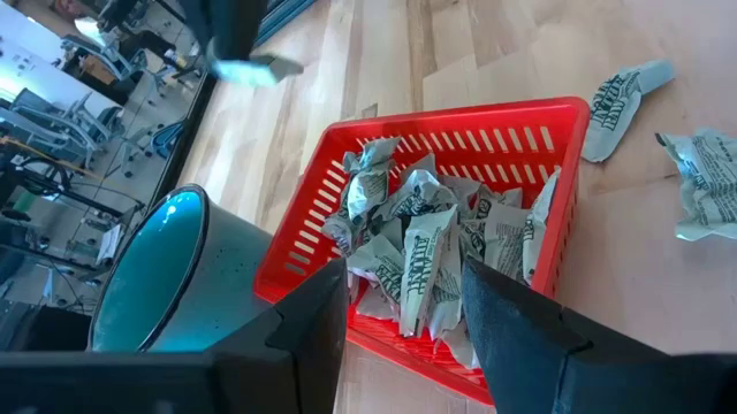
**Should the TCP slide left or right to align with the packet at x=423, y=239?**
right

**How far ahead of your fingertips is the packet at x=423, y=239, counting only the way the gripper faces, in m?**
0.060 m

